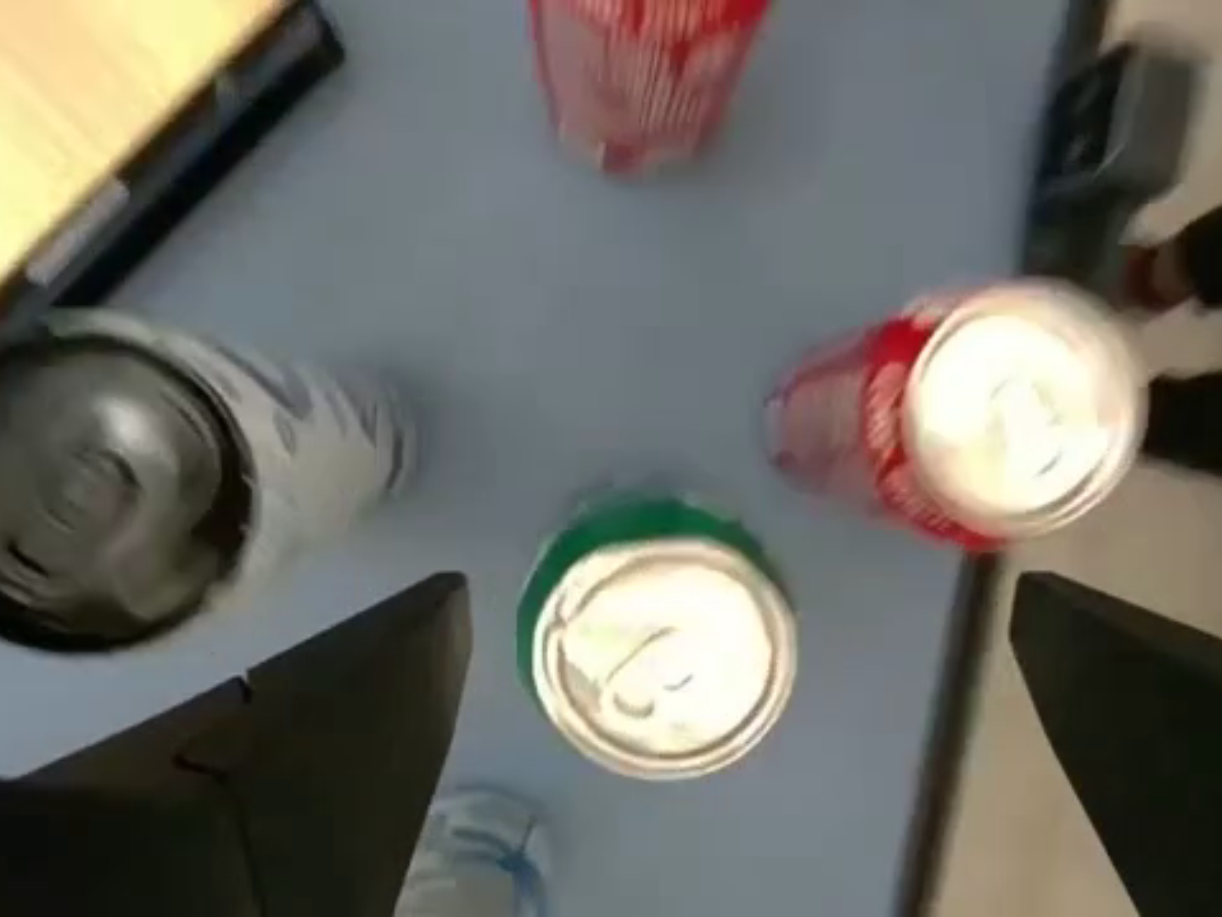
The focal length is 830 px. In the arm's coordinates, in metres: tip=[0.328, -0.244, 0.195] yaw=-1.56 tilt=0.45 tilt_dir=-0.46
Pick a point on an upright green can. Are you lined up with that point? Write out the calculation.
Upright green can: at (660, 648)
Where the gripper would land: (650, 573)
Error right in the image ≈ 0.002 m
Error up in the image ≈ -0.015 m
Image right, in the arm's axes = (cos(yaw), sin(yaw)) = (cos(-1.56), sin(-1.56)) = (0.011, -1.000)
Image up, in the arm's axes = (-sin(yaw), cos(yaw)) = (1.000, 0.011)
Move = error right * image right + error up * image up = 0.002 * (0.011, -1.000) + (-0.015) * (1.000, 0.011) = (-0.015, -0.002) m
Target = tip + move = (0.328, -0.244) + (-0.015, -0.002) = (0.313, -0.246) m
Distance to move = sqrt((-0.015)^2 + (-0.002)^2) = 0.015 m
Lined up (within 0.02 m)? 0.015 < 0.02, so yes
